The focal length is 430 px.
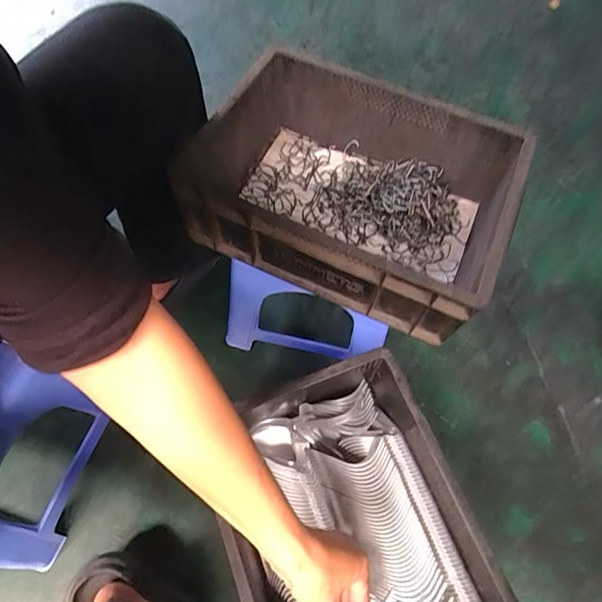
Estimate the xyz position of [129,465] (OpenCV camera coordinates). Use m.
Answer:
(-0.250, 0.240, 0.631)

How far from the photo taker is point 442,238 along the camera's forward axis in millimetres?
552

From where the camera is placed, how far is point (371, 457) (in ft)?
1.676

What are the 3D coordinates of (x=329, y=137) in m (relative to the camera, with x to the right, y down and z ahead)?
(0.040, -0.228, 0.606)

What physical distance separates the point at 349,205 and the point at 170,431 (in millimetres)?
379

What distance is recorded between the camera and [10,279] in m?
0.210

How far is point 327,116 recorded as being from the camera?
583mm

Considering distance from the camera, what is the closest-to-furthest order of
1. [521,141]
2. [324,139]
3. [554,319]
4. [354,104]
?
[521,141] → [354,104] → [324,139] → [554,319]

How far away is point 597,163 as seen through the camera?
0.991 meters

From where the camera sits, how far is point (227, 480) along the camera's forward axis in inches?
12.12

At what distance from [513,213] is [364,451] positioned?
0.324m

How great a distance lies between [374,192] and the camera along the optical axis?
1.832 ft

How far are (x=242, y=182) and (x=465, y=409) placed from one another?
0.514 metres

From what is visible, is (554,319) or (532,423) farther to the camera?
(554,319)

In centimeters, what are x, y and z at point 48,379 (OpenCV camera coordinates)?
(-27.4, 8.5, 47.2)

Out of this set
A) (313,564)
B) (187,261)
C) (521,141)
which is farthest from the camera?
(187,261)

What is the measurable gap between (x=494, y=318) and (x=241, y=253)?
1.721 feet

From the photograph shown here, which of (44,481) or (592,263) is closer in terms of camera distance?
(44,481)

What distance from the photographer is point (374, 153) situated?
0.592 meters

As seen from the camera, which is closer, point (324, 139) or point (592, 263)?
point (324, 139)

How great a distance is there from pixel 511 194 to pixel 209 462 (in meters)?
0.377

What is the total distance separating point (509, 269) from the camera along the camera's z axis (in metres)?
0.846

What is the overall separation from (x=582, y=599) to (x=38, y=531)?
0.743 m
